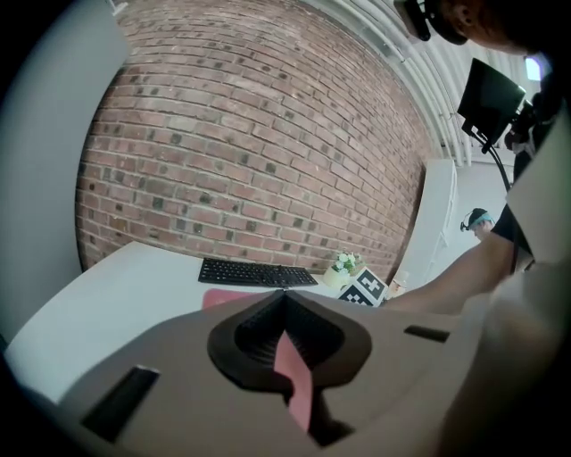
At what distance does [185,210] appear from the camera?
414 mm

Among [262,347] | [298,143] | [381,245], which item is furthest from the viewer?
[381,245]

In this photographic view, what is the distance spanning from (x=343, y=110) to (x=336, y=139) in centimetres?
18.1

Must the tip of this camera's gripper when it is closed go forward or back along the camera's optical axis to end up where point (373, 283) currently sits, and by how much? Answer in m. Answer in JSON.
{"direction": "forward", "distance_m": 0.101}

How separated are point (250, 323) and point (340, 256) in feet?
1.747

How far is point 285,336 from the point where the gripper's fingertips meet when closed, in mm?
249

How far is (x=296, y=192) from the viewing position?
54.4 cm

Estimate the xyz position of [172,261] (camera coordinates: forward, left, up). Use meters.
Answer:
(0.372, 0.378, -0.122)

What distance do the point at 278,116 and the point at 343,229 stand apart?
62.0 centimetres

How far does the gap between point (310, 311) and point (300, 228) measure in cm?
52.3

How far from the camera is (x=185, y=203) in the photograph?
0.409 metres

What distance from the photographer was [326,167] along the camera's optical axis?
56.3 cm

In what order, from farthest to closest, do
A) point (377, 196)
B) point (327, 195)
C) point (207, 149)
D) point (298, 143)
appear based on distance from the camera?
point (377, 196)
point (327, 195)
point (298, 143)
point (207, 149)

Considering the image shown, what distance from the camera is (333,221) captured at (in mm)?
651

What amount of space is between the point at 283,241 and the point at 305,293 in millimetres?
481

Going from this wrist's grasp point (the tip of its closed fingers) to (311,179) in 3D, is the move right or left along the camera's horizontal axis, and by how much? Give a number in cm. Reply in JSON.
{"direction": "right", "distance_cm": 11.3}

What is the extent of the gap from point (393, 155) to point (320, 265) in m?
0.892

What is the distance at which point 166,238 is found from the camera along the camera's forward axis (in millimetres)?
407

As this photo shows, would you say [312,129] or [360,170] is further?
[360,170]

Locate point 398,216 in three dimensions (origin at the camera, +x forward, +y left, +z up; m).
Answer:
(0.883, -0.920, 0.072)

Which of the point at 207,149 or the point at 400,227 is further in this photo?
the point at 400,227

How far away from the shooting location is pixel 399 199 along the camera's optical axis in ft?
2.754

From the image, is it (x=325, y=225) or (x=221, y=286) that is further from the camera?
(x=325, y=225)

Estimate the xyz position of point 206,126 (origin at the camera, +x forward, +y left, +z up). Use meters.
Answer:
(0.366, 0.268, 0.346)

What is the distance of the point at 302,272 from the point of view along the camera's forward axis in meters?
0.571

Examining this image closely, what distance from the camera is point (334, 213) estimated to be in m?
0.639

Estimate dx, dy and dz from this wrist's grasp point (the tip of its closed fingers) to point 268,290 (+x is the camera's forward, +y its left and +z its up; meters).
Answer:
(0.312, 0.057, -0.166)
